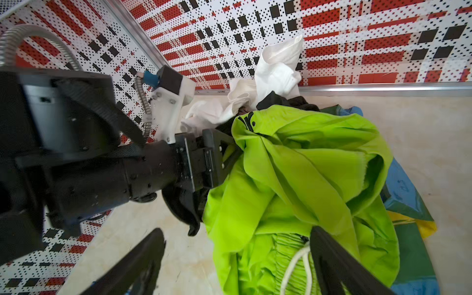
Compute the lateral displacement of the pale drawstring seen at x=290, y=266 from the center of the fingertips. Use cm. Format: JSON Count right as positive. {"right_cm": 6.1}
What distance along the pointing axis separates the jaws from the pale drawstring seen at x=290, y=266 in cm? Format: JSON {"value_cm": 4.8}
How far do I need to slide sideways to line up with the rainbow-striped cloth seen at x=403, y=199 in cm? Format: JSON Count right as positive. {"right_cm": 22.5}
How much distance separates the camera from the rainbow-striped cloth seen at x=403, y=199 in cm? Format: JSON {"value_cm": 22.4}
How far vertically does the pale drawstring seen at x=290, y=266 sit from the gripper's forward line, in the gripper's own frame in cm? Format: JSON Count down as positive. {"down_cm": 11.4}
